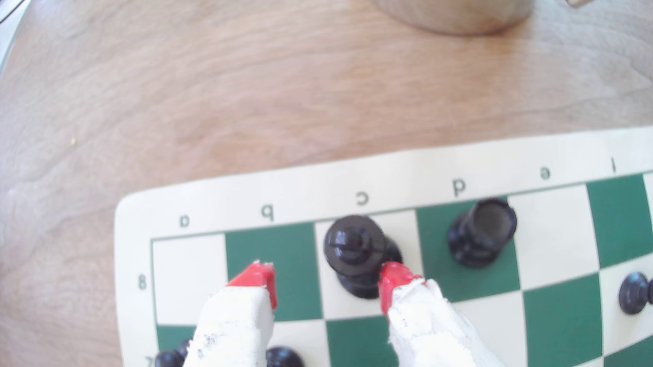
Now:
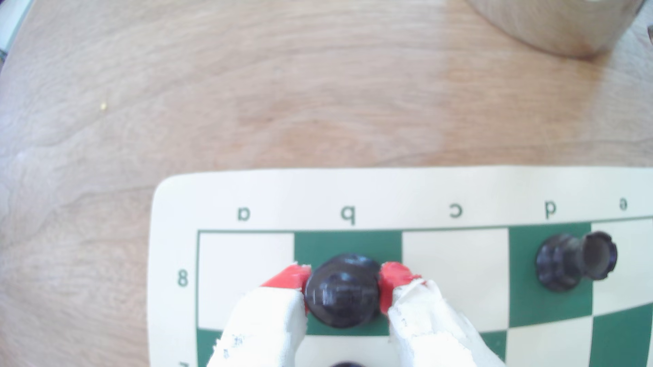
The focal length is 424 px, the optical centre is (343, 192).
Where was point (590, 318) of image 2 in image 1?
[519, 293]
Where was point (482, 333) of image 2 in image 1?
hidden
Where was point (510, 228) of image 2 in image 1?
[417, 210]
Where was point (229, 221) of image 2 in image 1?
[174, 229]
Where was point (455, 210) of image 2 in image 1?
[361, 198]
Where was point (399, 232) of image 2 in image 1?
[311, 224]
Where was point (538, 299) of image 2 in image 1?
[454, 274]
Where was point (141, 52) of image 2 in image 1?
[98, 90]
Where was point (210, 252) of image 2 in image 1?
[161, 257]
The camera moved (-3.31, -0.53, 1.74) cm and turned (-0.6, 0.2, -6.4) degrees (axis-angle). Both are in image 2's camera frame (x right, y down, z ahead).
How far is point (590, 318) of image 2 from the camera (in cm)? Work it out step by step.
Match in image 1: (519, 293)
Lens distortion: too large to triangulate
Estimated depth ~ 12.7 cm
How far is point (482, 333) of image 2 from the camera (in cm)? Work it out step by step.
Match in image 1: hidden, so can't triangulate
Estimated depth ~ 13.2 cm
